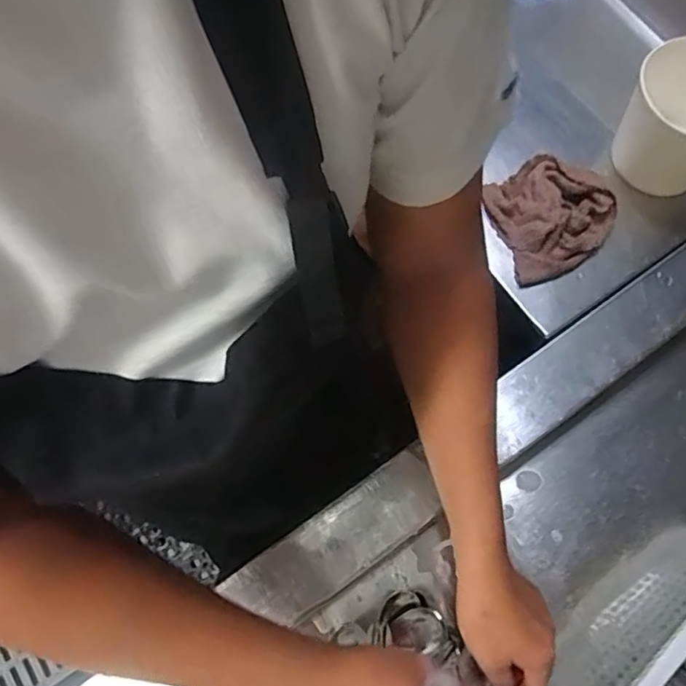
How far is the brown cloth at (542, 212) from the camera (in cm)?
63.9
